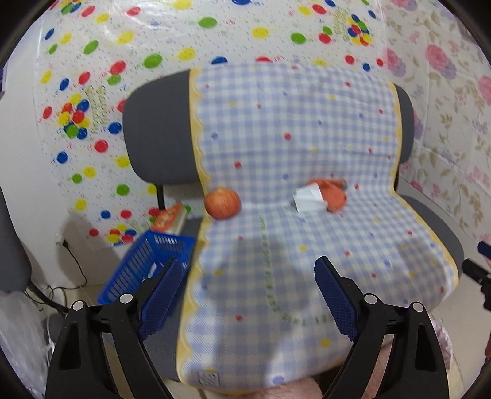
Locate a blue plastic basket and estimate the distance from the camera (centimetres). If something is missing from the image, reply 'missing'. (150, 267), 31.5 centimetres
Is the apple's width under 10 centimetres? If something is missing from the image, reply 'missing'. Yes.
